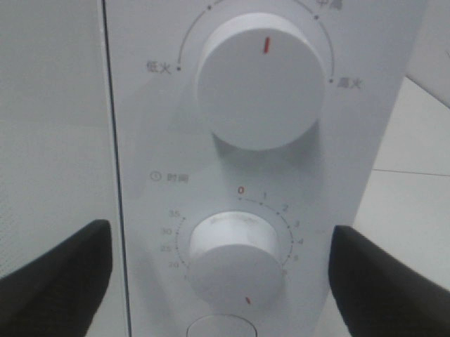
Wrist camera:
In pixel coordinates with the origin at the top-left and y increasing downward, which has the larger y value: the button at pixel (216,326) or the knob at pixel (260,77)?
The button.
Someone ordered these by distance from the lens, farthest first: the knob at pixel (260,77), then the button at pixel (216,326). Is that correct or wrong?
Wrong.
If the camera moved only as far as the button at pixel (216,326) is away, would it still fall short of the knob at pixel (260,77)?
No.
